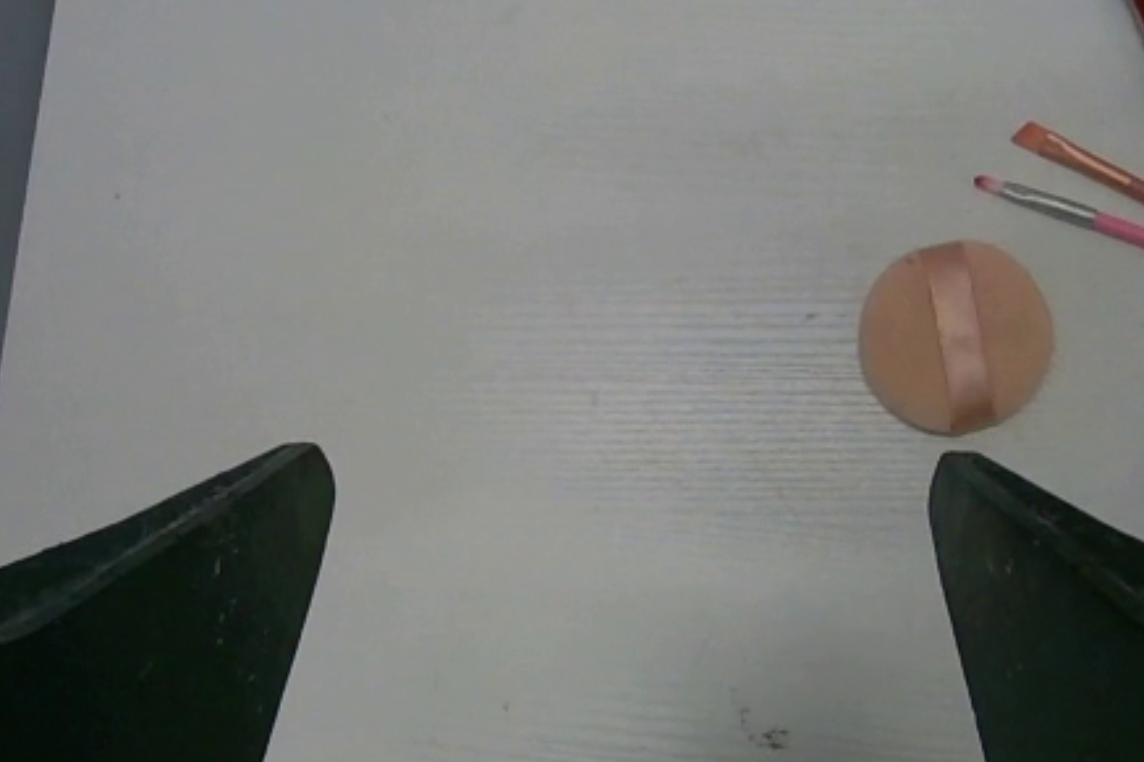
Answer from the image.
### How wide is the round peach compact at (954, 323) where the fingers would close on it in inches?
Somewhere near 2.2 in.

